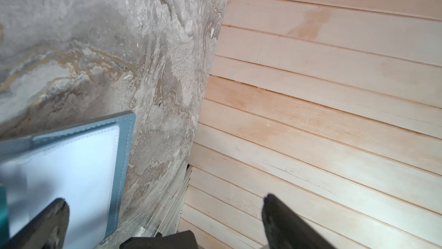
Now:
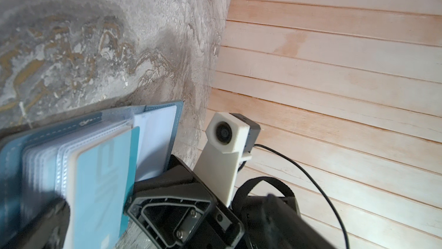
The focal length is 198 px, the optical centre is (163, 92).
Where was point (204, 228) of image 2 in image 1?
out of view
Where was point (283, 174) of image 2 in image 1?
[287, 174]
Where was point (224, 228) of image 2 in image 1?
out of view
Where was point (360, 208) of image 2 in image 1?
[376, 218]
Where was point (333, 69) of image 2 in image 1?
[361, 57]
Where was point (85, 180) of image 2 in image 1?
out of view
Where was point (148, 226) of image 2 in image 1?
moved
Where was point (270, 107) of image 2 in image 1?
[279, 100]
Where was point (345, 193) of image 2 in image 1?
[359, 201]
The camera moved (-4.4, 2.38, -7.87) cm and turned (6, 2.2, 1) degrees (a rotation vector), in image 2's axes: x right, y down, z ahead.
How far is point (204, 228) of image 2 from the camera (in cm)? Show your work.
In image 1: out of view, so can't triangulate
Depth ≈ 18.6 cm
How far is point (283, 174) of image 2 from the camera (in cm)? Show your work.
In image 1: (287, 174)
Lens distortion: small, but non-square pixels can throw off triangulation
Depth ≈ 58.0 cm
